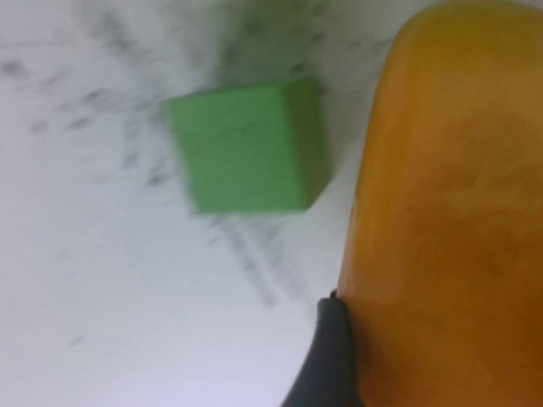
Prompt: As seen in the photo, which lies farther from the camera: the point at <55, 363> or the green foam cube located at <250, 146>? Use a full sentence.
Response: Seen from the camera, of the point at <55, 363> and the green foam cube located at <250, 146> the further one is the point at <55, 363>.

